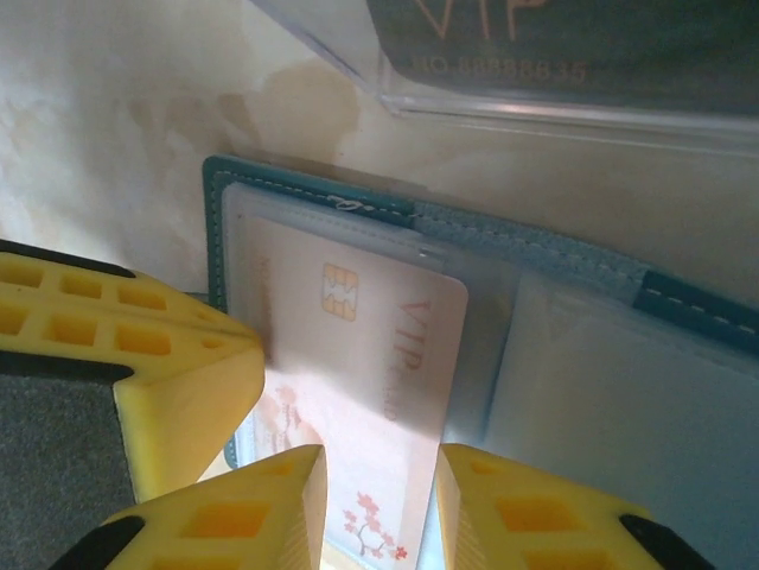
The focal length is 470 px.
1. How far is the fingertip position from the white credit card? Roughly is fine. Don't use digits.
three centimetres
2. Estimate the sideways and vertical offset of the card holder at (605, 373) from the gripper's line of sight. Roughly is fine. Don't use digits.
four centimetres to the right; two centimetres up
